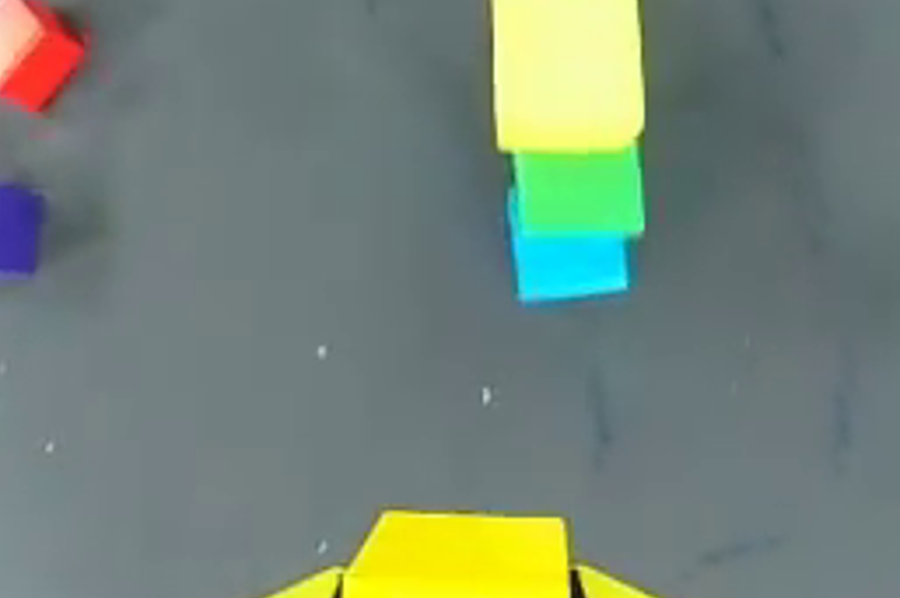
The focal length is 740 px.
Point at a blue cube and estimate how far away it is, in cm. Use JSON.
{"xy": [558, 267], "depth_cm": 20.2}
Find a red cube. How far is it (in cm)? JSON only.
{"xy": [22, 54], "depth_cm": 20.3}
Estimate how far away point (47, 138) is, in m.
0.233
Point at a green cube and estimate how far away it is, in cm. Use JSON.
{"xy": [569, 194], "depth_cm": 17.1}
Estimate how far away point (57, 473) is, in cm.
23.7
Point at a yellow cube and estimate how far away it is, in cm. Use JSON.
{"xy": [569, 29], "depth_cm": 14.1}
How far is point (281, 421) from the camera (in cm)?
23.4
